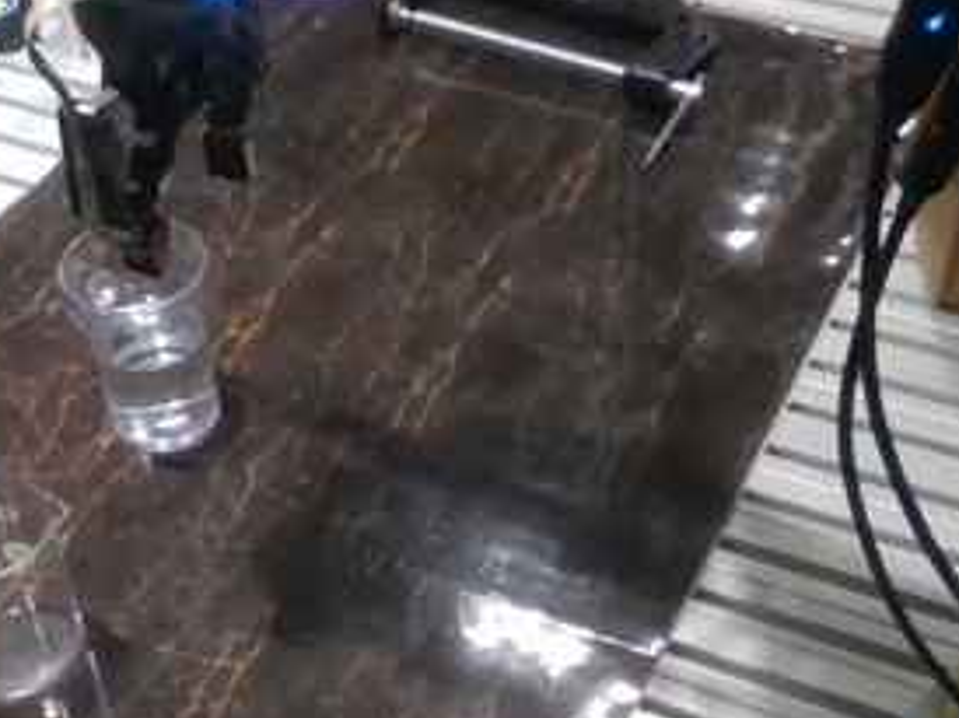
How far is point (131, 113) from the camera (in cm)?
74.5
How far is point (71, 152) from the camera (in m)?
0.736
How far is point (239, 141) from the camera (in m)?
0.841
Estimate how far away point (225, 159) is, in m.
0.854
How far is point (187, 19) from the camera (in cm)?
71.7
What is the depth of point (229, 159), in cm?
85.3
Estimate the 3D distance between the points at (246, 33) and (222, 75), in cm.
3.6
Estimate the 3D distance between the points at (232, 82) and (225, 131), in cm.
4.4
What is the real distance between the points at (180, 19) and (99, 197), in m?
0.093
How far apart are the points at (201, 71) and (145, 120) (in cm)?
4.2
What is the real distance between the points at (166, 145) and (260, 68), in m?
0.096
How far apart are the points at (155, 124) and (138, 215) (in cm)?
4.3
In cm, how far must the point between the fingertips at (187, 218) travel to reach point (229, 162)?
4.4
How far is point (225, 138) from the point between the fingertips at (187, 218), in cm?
4.9
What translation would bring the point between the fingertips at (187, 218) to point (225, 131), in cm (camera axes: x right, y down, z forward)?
1.9, -4.7, 0.5
